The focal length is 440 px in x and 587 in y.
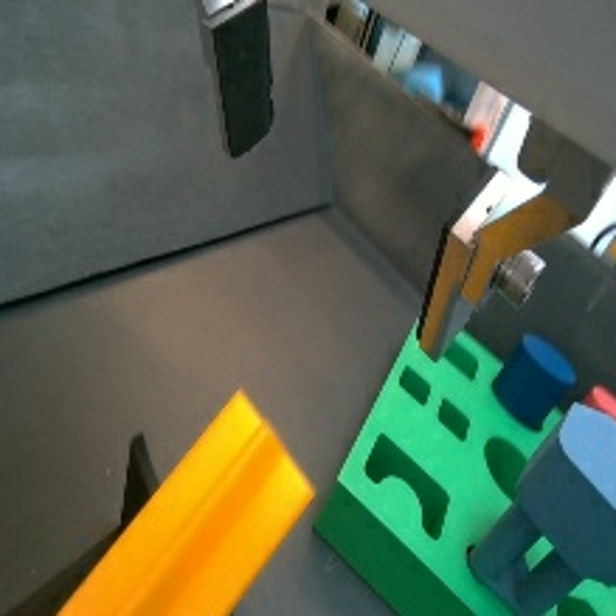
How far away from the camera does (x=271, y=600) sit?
287mm

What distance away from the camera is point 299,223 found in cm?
57.2

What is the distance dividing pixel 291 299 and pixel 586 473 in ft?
1.000

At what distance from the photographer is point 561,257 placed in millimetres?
487

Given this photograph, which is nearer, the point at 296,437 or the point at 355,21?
the point at 296,437

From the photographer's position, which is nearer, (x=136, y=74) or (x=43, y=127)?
(x=43, y=127)

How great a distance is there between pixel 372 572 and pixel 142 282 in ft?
0.894

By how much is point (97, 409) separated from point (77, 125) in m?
0.191

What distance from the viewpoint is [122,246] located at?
0.402 metres

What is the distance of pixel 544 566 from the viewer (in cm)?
27.3

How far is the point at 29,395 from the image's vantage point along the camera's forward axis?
30.7 cm

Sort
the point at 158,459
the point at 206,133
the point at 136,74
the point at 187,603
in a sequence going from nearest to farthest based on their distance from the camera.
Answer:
the point at 187,603 < the point at 158,459 < the point at 136,74 < the point at 206,133

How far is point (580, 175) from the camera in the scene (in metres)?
0.085

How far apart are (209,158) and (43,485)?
29.6 cm

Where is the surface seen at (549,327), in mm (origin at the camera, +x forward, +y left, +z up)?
(498, -278, -17)

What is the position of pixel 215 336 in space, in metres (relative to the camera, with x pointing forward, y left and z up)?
(0.404, 0.085, -0.019)

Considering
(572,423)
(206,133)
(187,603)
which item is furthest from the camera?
(206,133)

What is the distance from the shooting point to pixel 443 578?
28.4 cm

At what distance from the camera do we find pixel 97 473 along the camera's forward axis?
0.293 m

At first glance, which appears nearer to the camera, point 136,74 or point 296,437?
point 296,437

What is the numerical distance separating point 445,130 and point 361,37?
2.543 ft

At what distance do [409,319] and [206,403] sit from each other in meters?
0.278

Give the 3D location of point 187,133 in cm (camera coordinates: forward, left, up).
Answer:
(46.0, 12.7, 13.8)
